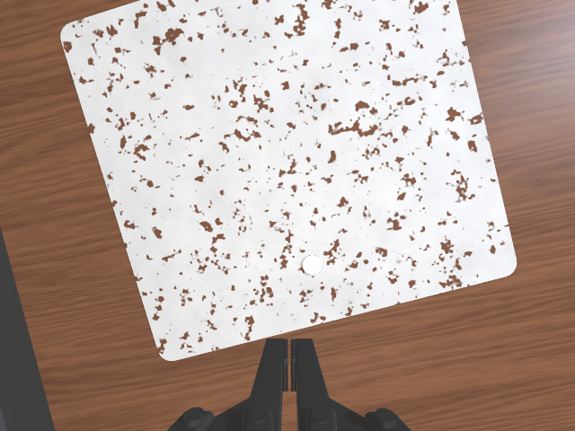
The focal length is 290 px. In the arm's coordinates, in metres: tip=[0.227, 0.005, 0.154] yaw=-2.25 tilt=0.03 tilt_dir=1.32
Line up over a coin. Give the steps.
Coin: at (312, 264)
Where the gripper would land: (294, 251)
Error right in the picture ≈ 0.019 m
Error up in the picture ≈ -0.013 m
Picture right, in the arm's axes = (cos(yaw), sin(yaw)) = (cos(-2.25), sin(-2.25)) = (-0.628, -0.778)
Picture up, in the arm's axes = (-sin(yaw), cos(yaw)) = (0.778, -0.628)
Move = error right × picture right + error up × picture up = 0.019 × (-0.628, -0.778) + (-0.013) × (0.778, -0.628) = (-0.022, -0.007) m
Goal = tip + move = (0.227, 0.005) + (-0.022, -0.007) = (0.205, -0.002) m
Length of the move = √((-0.022)² + (-0.007)²) = 0.023 m
Lined up before moving (within 0.02 m)? 0.023 ≥ 0.02, so no
